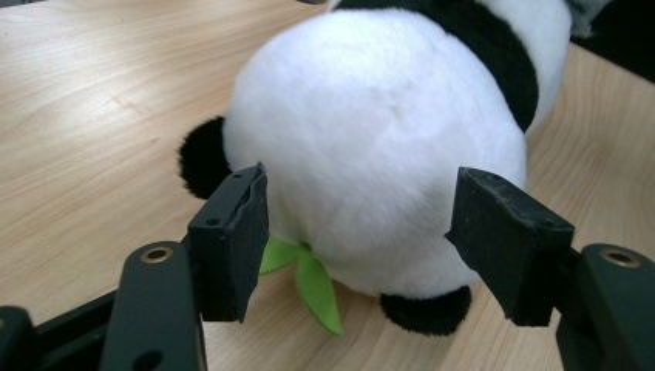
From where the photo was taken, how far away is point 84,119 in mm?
207

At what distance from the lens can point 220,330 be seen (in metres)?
0.149

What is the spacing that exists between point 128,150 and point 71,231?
0.057 m

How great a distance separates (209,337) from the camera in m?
0.146

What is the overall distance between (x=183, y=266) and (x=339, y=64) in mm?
83

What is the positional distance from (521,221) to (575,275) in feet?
0.045

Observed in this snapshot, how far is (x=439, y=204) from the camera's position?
0.116 metres

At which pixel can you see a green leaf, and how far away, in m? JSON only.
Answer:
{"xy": [312, 282], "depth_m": 0.132}

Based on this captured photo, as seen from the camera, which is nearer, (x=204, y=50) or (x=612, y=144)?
(x=204, y=50)

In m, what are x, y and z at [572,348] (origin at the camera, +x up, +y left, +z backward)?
(-0.031, -0.046, -0.063)

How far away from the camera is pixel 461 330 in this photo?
6.73 inches

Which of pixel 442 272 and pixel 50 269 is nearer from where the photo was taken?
pixel 442 272

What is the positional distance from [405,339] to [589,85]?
38.3cm

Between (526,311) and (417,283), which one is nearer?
(526,311)

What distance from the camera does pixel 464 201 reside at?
92mm

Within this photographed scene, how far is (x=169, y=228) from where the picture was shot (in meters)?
0.174

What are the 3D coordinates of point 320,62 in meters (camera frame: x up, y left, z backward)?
(0.043, 0.002, -0.117)

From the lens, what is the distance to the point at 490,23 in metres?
0.156
